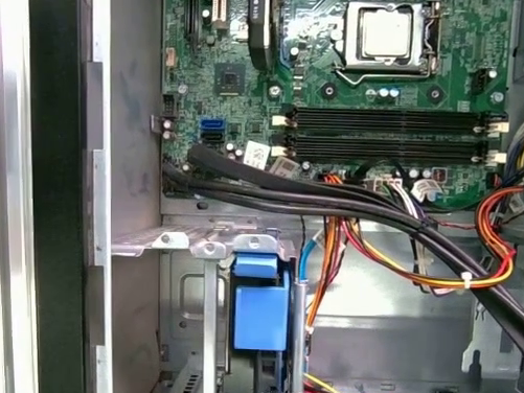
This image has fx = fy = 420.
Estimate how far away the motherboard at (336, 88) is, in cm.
30.1
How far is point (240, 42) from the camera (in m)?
0.30
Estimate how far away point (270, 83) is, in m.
0.30
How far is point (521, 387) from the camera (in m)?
0.27
